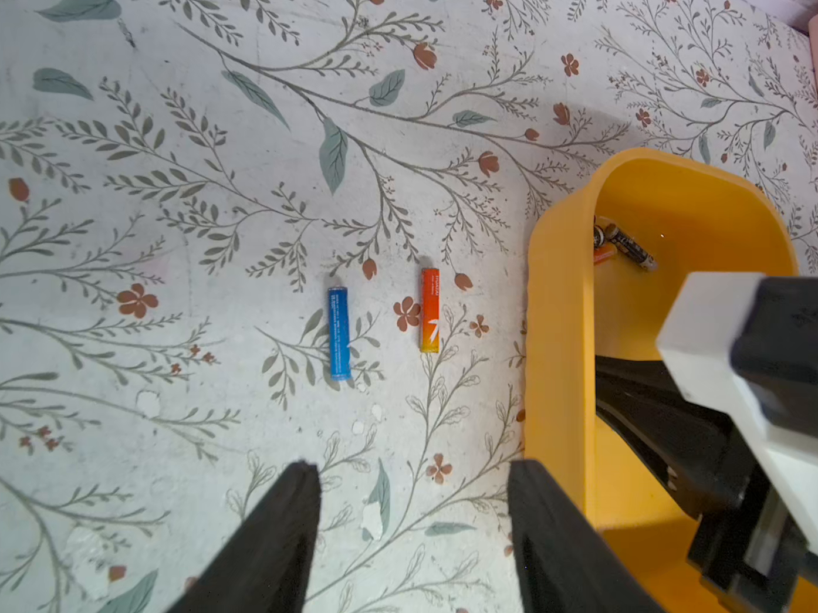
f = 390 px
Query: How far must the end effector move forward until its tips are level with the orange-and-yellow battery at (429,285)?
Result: Still 0.123m.
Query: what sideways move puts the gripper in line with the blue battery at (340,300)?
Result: Close to 0.043m left.
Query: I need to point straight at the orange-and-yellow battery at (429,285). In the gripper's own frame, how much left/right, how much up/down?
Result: You'd move 0.002m right and 0.021m down.
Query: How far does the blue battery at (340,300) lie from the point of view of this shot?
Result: Looks like 0.196m.
